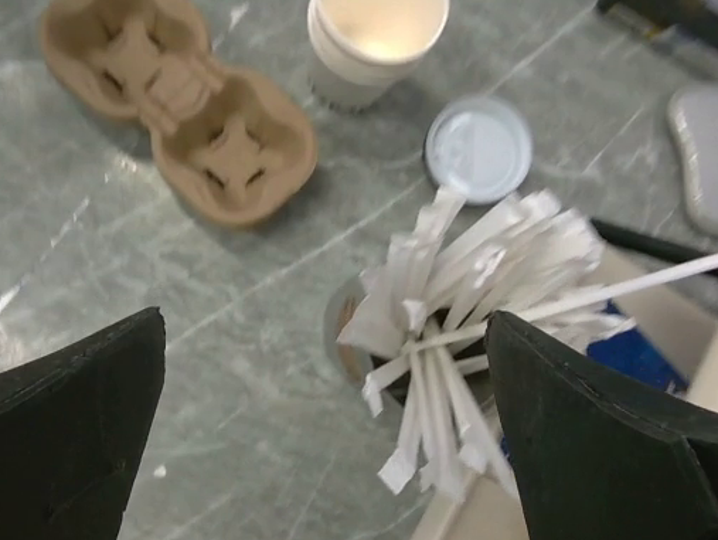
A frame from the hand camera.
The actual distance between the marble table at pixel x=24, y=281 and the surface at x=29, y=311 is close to 2.3 cm.
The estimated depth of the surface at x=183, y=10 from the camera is 39.6 cm.
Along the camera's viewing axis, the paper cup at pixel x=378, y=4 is 38.2 cm out.
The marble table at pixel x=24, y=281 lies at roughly 42.5 cm from the camera.
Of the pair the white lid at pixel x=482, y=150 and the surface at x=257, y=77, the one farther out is the white lid at pixel x=482, y=150.
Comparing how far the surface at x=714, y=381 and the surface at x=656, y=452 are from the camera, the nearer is the surface at x=656, y=452.
